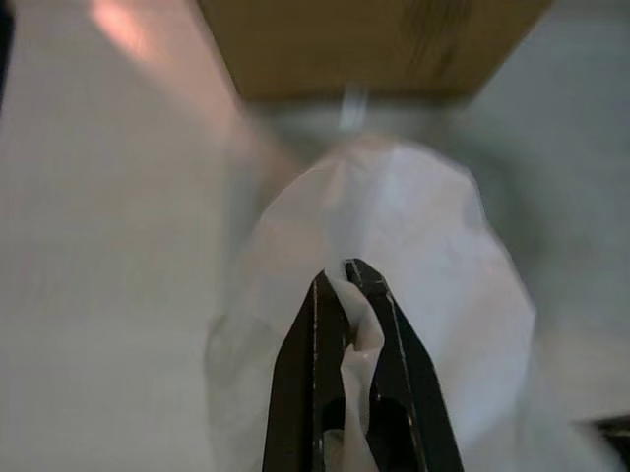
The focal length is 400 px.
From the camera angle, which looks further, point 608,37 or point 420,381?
point 608,37

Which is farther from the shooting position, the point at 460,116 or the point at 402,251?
the point at 460,116

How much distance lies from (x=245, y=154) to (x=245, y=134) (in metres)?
0.045

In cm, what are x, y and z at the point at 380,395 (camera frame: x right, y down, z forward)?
(1.0, 2.7, 6.6)

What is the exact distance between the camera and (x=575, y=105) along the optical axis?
85.8 centimetres

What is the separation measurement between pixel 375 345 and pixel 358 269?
0.083 feet

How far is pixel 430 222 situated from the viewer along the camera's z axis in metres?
0.156

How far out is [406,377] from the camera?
68 millimetres

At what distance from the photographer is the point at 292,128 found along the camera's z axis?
851 millimetres

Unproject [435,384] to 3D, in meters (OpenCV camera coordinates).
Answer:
(0.020, 0.026, 0.068)

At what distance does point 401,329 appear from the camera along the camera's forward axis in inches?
3.03

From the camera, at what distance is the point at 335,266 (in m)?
0.104

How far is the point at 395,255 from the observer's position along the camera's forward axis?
14.3cm

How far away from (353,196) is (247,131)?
0.756m

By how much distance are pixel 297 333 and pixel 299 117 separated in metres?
0.823

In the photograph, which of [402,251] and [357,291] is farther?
[402,251]

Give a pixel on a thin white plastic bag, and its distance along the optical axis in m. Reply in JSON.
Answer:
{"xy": [394, 256], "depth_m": 0.143}

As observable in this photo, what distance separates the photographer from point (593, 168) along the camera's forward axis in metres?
0.849
